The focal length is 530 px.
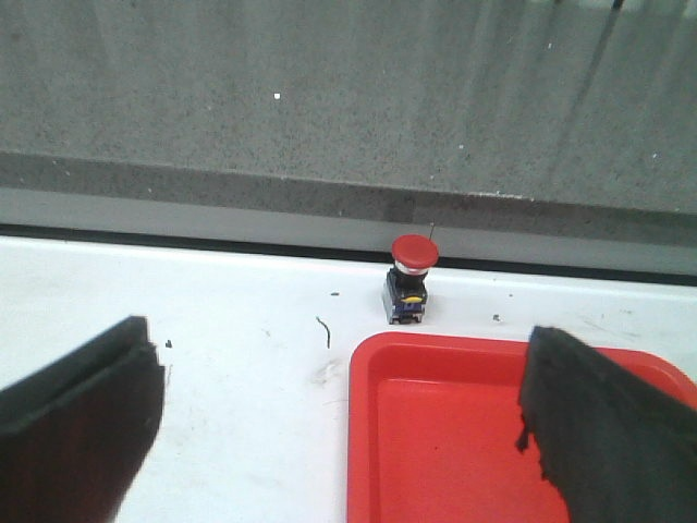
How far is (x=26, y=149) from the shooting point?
45.4 centimetres

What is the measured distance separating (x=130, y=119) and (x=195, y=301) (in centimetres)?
18.7

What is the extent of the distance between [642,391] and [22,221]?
1.837ft

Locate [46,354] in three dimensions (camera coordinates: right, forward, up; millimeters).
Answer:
(-233, 414, -90)

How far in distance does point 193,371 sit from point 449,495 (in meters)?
0.21

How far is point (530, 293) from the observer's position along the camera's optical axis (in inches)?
20.34

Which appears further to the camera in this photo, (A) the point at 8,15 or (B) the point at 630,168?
(A) the point at 8,15

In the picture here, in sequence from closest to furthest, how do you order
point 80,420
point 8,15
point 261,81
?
point 80,420
point 261,81
point 8,15

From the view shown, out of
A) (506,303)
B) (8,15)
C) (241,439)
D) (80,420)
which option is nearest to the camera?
(80,420)

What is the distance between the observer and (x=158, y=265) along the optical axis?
0.50 meters

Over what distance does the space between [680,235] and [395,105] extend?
1.003 ft

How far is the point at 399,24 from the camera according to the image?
32.07 inches

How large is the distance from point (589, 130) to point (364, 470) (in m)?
0.45

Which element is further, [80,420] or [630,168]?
[630,168]

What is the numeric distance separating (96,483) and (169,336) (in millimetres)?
378

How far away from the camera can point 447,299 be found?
50.1 cm

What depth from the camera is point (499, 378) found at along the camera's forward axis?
1.393ft

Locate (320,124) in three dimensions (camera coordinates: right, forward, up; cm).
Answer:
(-2.9, 53.9, 11.4)

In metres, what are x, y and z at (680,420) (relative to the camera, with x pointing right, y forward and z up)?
(0.043, 0.069, -0.024)

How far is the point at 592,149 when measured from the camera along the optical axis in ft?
1.82

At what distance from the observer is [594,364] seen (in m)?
0.08

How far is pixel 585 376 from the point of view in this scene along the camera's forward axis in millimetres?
84

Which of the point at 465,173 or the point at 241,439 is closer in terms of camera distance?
the point at 241,439
